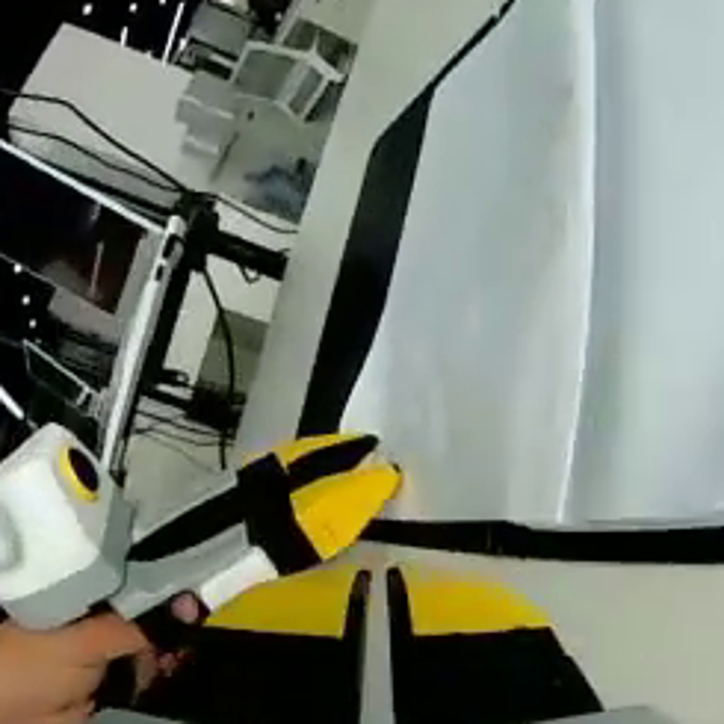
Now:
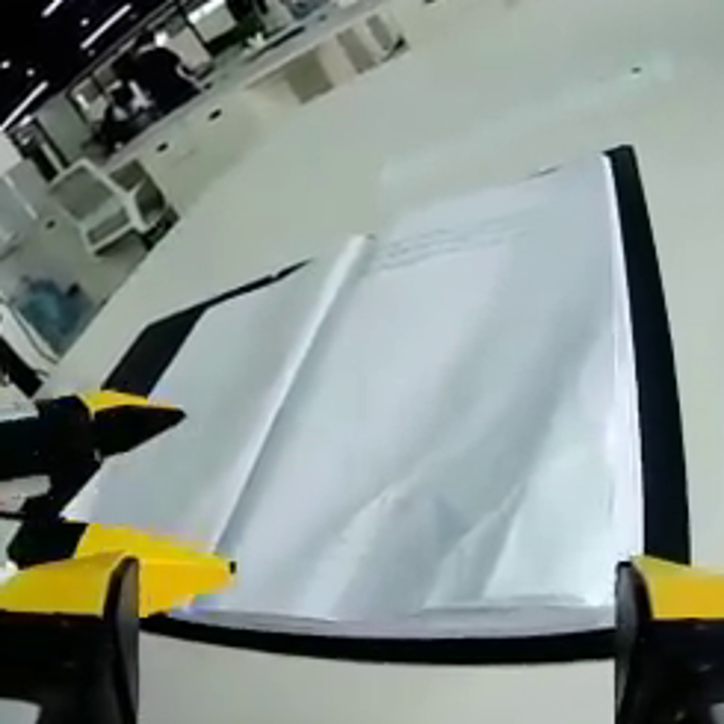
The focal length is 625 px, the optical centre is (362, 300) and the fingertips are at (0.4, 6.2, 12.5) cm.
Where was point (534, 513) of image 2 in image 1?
out of view
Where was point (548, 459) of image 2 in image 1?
out of view
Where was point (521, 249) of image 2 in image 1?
out of view
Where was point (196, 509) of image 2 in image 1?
[527, 375]
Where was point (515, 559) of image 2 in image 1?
out of view
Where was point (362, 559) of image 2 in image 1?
out of view
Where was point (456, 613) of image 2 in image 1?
out of view
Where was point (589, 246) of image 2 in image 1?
out of view
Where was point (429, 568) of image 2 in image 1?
out of view
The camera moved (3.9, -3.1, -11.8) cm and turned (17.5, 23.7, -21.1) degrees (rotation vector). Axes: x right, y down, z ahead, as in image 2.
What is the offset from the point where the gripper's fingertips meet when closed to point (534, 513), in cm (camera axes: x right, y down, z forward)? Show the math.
Same point in image 1: out of view, so can't triangulate
Depth by eye ≈ 18.4 cm
Right of the camera ≈ 5.4 cm
Down from the camera ≈ 6.7 cm
From the fingertips = (right, down, depth) − fingertips = (5.4, 6.7, 18.4) − (0.4, 6.2, 12.5) = (5.0, 0.5, 5.9) cm
Would the fingertips close on that exact spot? no
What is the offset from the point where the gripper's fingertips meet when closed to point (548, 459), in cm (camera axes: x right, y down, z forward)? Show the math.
Same point in image 1: out of view, so can't triangulate
Depth by eye ≈ 19.9 cm
Right of the camera ≈ 6.2 cm
Down from the camera ≈ 5.3 cm
From the fingertips = (right, down, depth) − fingertips = (6.2, 5.3, 19.9) − (0.4, 6.2, 12.5) = (5.8, -0.9, 7.4) cm
Would the fingertips close on that exact spot? no
